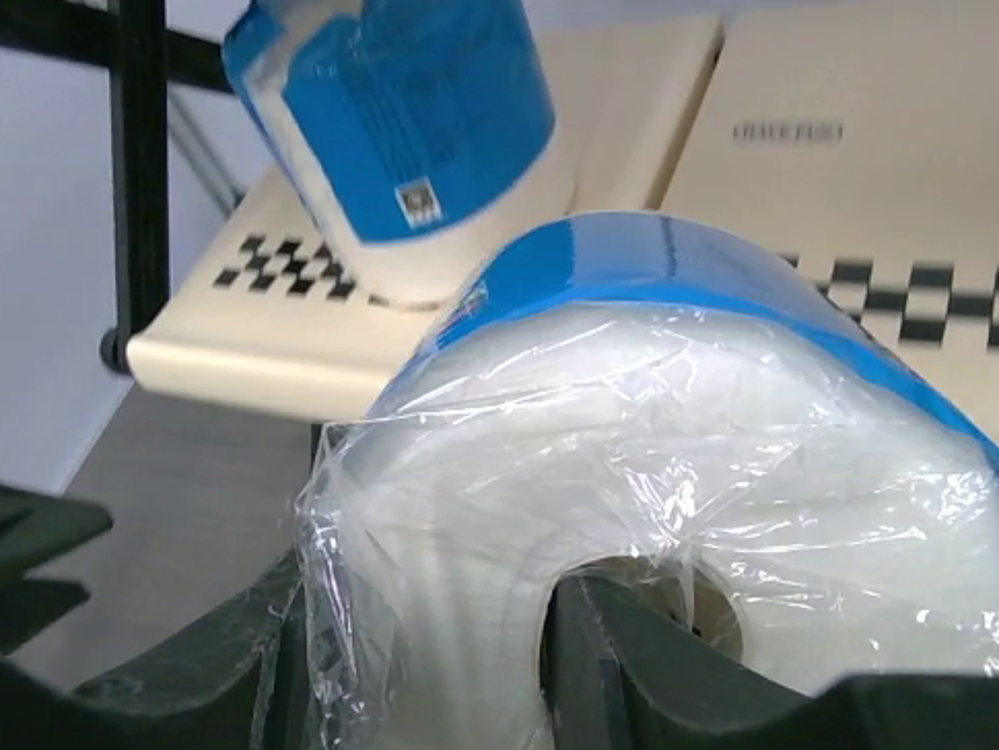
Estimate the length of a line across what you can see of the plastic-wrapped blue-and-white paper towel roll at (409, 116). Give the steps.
True span ≈ 10.4 cm
Edge pixels: (277, 158), (543, 75)
Span in the image = sqrt((543 - 277)^2 + (158 - 75)^2) = 279 px
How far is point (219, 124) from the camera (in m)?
0.862
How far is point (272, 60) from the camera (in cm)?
26.9
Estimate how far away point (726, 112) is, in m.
0.347
